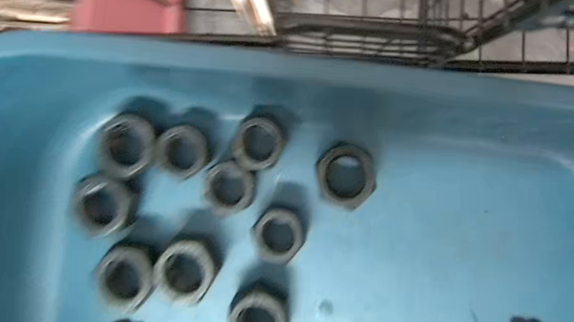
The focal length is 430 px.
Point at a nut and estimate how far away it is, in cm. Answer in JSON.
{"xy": [185, 269], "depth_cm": 16.1}
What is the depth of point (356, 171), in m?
0.164
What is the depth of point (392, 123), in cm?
16.1
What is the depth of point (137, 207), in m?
0.164
